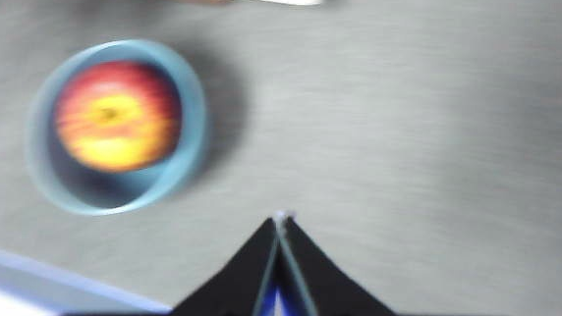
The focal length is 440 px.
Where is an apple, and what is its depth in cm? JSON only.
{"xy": [119, 109], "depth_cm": 29.2}
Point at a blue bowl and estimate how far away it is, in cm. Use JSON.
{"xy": [84, 190], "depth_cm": 30.8}
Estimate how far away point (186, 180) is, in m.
0.338
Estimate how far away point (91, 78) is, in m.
0.295
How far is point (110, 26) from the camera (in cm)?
38.8
